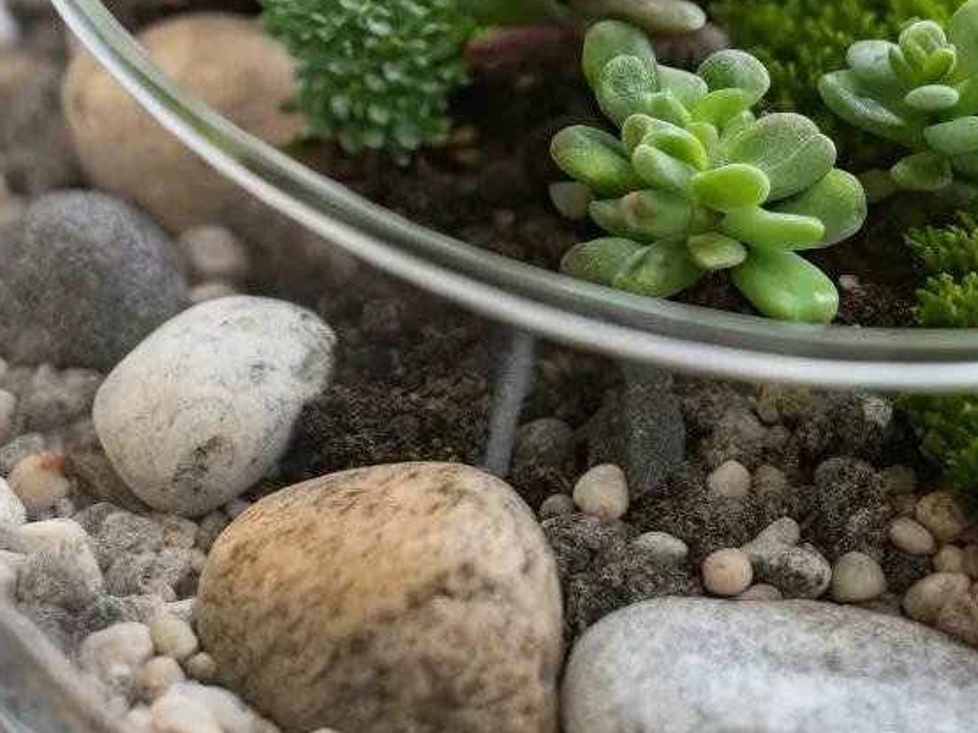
[request] Could you work out the distance between the white rounded stone seen at column 210, row 400 and point column 51, row 148 in centimetres? Just the number.
[reply] 9.1
[request] Depth estimate for the white rounded stone seen at column 210, row 400, please. Answer in centimetres. Just the number.
[reply] 57.1
[request] closer one? point column 51, row 148 / point column 779, row 564
[reply] point column 779, row 564
[request] How distant is point column 957, row 117 from the dark small stone seen at column 71, row 284 in centimetres? Just the number.
[reply] 13.4
